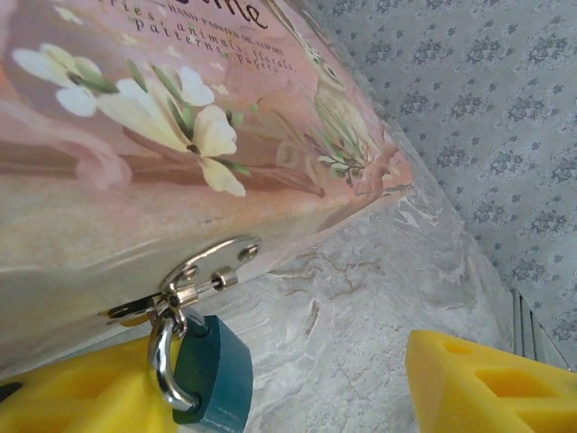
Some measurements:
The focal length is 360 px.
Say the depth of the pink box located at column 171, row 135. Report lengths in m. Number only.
0.062

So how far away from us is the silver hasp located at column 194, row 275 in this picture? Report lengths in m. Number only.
0.069

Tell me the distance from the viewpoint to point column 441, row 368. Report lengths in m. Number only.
0.073

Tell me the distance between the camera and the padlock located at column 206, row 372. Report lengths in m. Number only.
0.079

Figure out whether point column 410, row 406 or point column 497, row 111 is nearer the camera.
point column 410, row 406

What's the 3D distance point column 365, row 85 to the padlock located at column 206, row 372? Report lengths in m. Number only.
0.577

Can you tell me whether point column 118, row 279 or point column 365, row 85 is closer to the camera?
point column 118, row 279

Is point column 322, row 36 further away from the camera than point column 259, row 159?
yes

